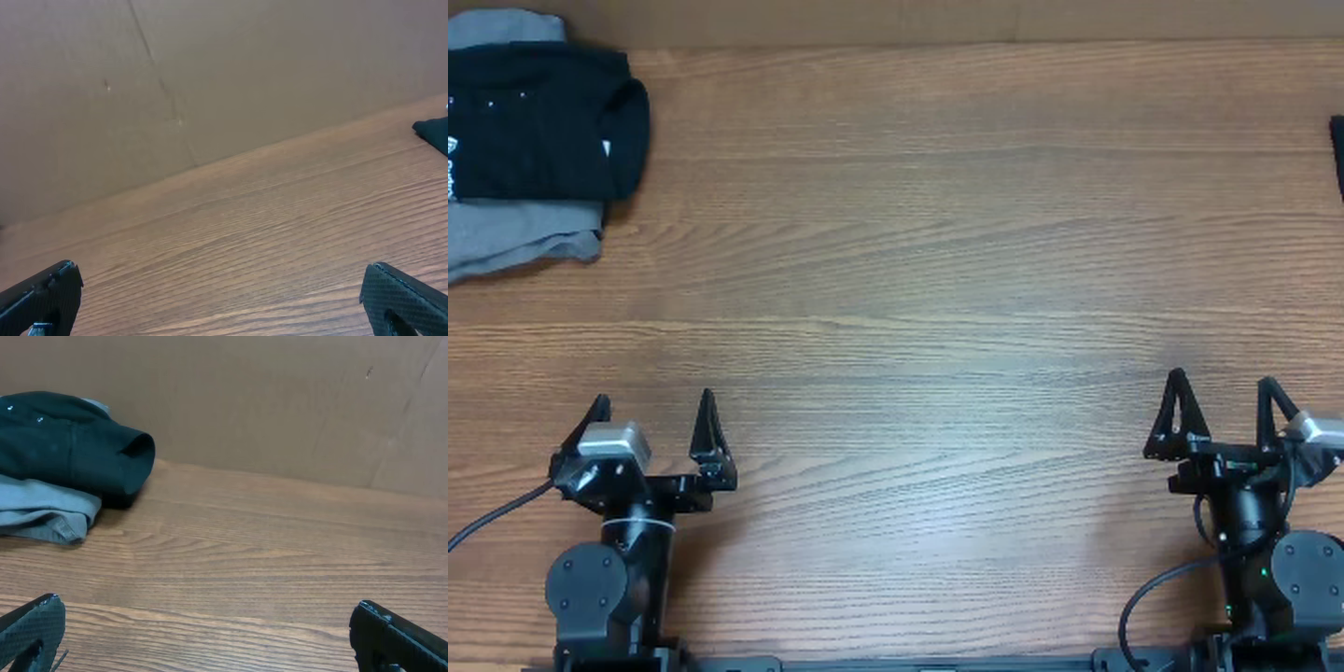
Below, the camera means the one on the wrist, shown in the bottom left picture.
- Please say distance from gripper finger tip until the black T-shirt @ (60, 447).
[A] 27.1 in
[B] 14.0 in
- B
